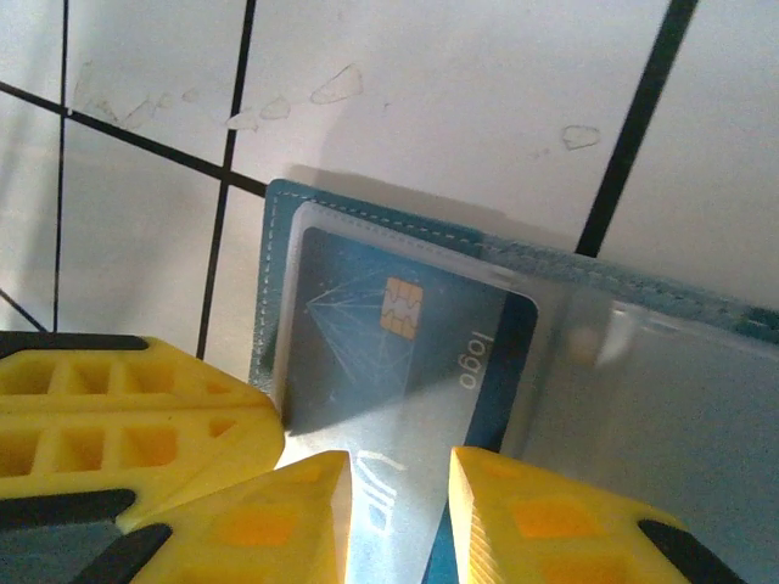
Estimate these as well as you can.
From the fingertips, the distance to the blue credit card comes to 2.4 centimetres.
